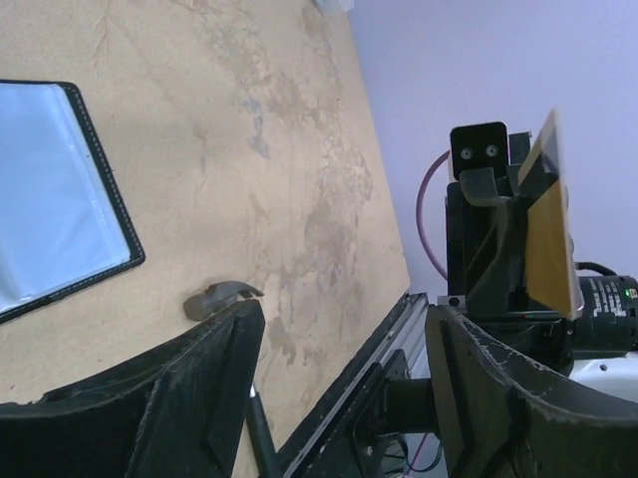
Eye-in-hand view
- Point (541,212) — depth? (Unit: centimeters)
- 16.7cm
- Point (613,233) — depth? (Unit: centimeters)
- 60.5cm
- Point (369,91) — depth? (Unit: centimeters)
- 73.2cm
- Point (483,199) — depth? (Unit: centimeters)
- 22.3cm
